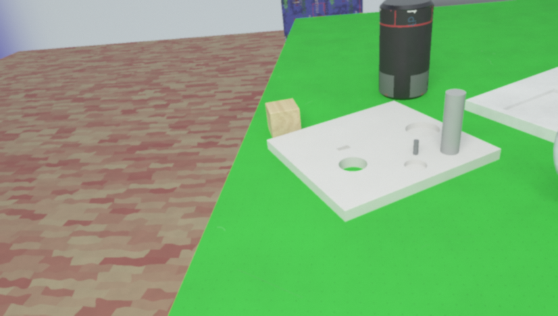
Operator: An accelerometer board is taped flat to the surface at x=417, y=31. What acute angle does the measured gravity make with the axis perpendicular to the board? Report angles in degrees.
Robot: 90°
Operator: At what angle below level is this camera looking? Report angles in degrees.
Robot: 29°
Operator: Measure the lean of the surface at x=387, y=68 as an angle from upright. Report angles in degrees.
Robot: 0°
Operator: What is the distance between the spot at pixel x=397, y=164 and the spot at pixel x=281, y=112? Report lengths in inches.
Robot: 5.9 in
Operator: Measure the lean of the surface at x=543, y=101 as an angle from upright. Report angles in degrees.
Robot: 90°
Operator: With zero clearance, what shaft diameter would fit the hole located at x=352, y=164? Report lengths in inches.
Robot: 1.1 in
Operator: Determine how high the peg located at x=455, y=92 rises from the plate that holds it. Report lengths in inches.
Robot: 2.4 in
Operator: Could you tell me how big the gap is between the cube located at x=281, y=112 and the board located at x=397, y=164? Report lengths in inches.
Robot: 0.3 in
